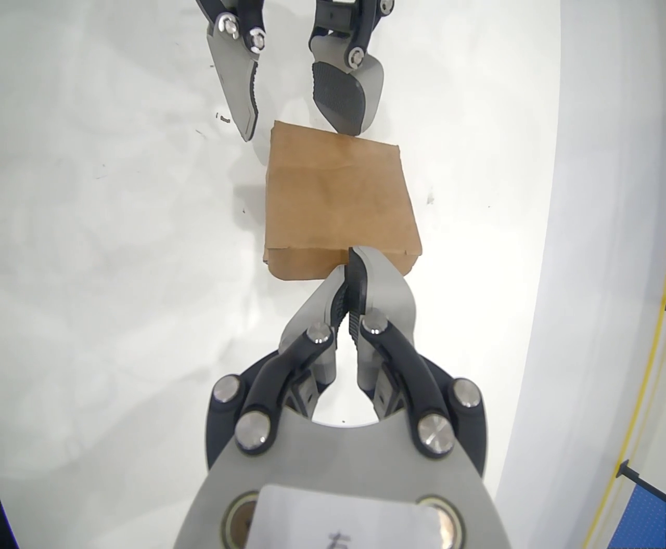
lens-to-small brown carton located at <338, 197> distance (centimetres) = 12.8
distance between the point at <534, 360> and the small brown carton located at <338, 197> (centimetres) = 39.0
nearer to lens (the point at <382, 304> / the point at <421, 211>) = point at <382, 304>
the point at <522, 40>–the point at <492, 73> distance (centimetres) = 7.1
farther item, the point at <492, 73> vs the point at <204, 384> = point at <492, 73>
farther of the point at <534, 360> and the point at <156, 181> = point at <534, 360>
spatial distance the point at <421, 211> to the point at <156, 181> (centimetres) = 24.6
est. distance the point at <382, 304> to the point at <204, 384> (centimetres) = 21.2
